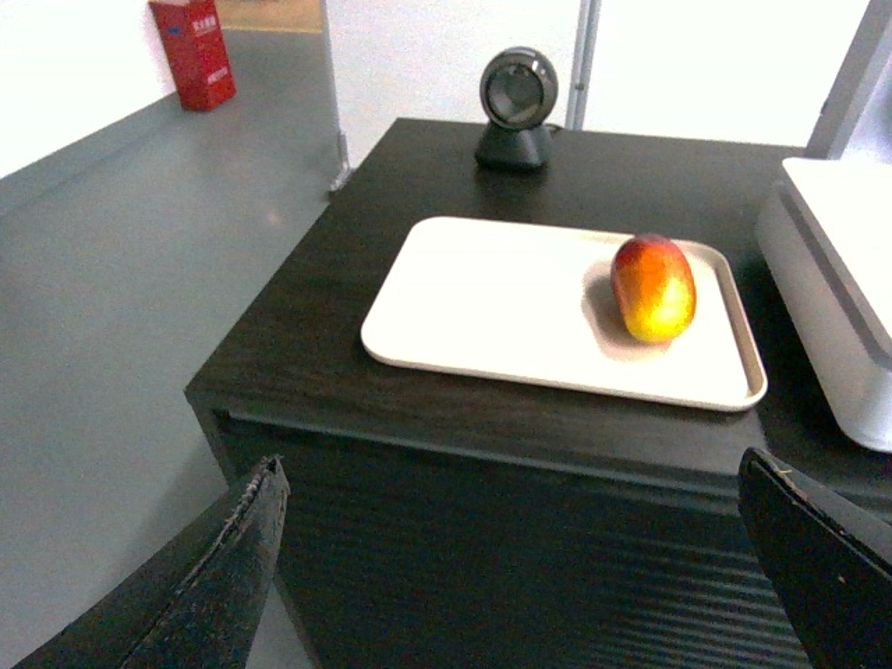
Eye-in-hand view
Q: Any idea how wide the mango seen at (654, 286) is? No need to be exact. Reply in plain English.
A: Something like 2in.
